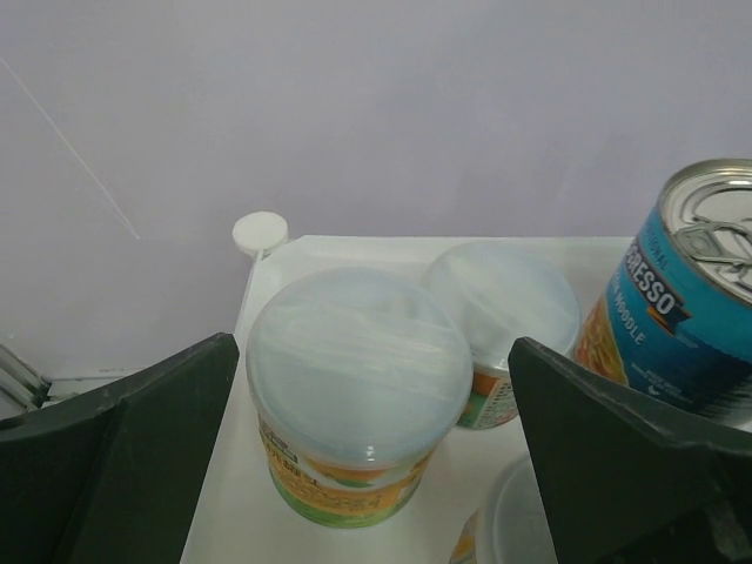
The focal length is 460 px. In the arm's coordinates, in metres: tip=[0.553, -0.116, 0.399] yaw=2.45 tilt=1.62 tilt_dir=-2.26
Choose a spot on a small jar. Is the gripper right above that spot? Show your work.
Small jar: pixel (353, 388)
Where the gripper would land: (367, 351)
Error right in the picture ≈ -0.005 m
Error up in the picture ≈ -0.013 m
Picture right, in the arm's axes = (cos(yaw), sin(yaw)) = (cos(2.45), sin(2.45)) = (-0.770, 0.638)
Picture up, in the arm's axes = (-sin(yaw), cos(yaw)) = (-0.638, -0.770)
Move = error right × picture right + error up × picture up = -0.005 × (-0.770, 0.638) + (-0.013) × (-0.638, -0.770) = (0.012, 0.007) m
New position = tip + move = (0.553, -0.116) + (0.012, 0.007) = (0.565, -0.109) m
Length of the move = √(0.012² + 0.007²) = 0.014 m
Lined up (within 0.02 m)? 0.014 < 0.02, so yes
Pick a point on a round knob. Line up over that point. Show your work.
Round knob: pixel (260, 233)
Where the gripper would land: (367, 351)
Error right in the picture ≈ -0.072 m
Error up in the picture ≈ 0.144 m
Picture right, in the arm's axes = (cos(yaw), sin(yaw)) = (cos(2.45), sin(2.45)) = (-0.770, 0.638)
Picture up, in the arm's axes = (-sin(yaw), cos(yaw)) = (-0.638, -0.770)
Move = error right × picture right + error up × picture up = -0.072 × (-0.770, 0.638) + 0.144 × (-0.638, -0.770) = (-0.036, -0.157) m
New position = tip + move = (0.553, -0.116) + (-0.036, -0.157) = (0.517, -0.273) m
Length of the move = √((-0.036)² + (-0.157)²) = 0.161 m
Lined up before the move (within 0.02 m)? 0.161 ≥ 0.02, so no
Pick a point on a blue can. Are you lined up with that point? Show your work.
Blue can: pixel (693, 317)
Where the gripper would land: (367, 351)
Error right in the picture ≈ 0.113 m
Error up in the picture ≈ 0.012 m
Picture right, in the arm's axes = (cos(yaw), sin(yaw)) = (cos(2.45), sin(2.45)) = (-0.770, 0.638)
Picture up, in the arm's axes = (-sin(yaw), cos(yaw)) = (-0.638, -0.770)
Move = error right × picture right + error up × picture up = 0.113 × (-0.770, 0.638) + 0.012 × (-0.638, -0.770) = (-0.095, 0.063) m
New position = tip + move = (0.553, -0.116) + (-0.095, 0.063) = (0.458, -0.053) m
Length of the move = √((-0.095)² + 0.063²) = 0.114 m
Lined up (within 0.02 m)? 0.114 ≥ 0.02, so no
